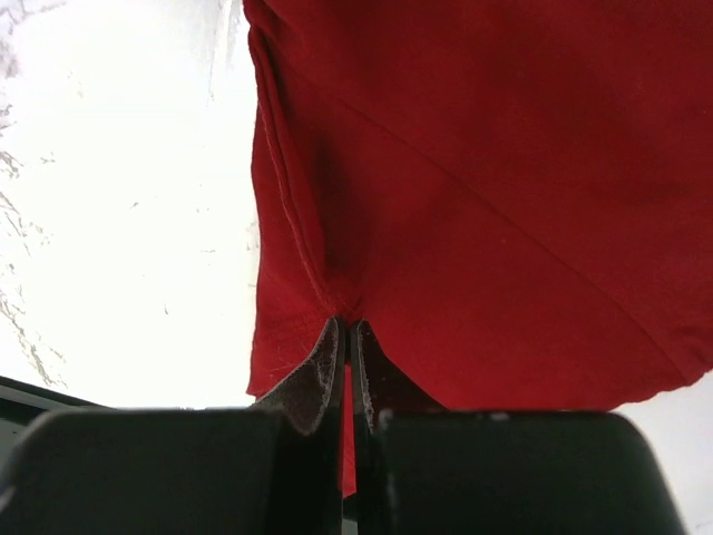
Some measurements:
Query: How far does the camera sit from the dark red t-shirt near (501, 167)? Answer in a sentence.
Result: In this image, the depth of the dark red t-shirt near (501, 167) is roughly 6.3 inches.
Query: How far does the camera sit from the point at (50, 158)? Answer in a sentence.
Result: In this image, the depth of the point at (50, 158) is roughly 6.9 inches.
Query: How far does the camera sit from the point at (597, 108)? Answer in a sentence.
Result: In this image, the depth of the point at (597, 108) is roughly 5.8 inches.
Query: How far does the camera sit from the point at (283, 354)? Answer in a sentence.
Result: In this image, the depth of the point at (283, 354) is roughly 7.9 inches.
Query: How far does the camera sit from the point at (310, 338)? Answer in a sentence.
Result: In this image, the depth of the point at (310, 338) is roughly 7.7 inches.
Query: How far does the camera sit from the point at (653, 152)? Answer in a sentence.
Result: In this image, the depth of the point at (653, 152) is roughly 6.0 inches.
Query: What distance is the point at (586, 372) from the camera at? Answer in a sentence.
Result: The camera sees the point at (586, 372) at a depth of 7.5 inches.
Query: If you measured straight from the point at (50, 158) to the dark red t-shirt near (501, 167) with a ruler, what would you get? Answer in a sentence.
Result: The estimated distance from the dark red t-shirt near (501, 167) to the point at (50, 158) is 7.0 inches.
